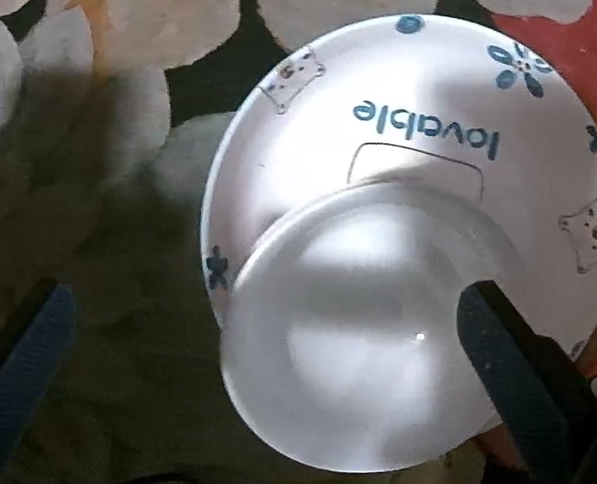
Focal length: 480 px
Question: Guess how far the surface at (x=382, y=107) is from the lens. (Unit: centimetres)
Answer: ~21 centimetres

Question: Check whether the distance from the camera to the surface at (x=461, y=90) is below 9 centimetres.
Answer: nope

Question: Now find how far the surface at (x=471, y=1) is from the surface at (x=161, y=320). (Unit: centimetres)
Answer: ~26 centimetres

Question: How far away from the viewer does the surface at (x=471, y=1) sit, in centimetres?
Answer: ~24 centimetres

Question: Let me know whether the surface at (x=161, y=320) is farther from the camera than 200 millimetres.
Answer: yep

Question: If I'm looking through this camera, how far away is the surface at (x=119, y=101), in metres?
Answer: ~0.26 metres

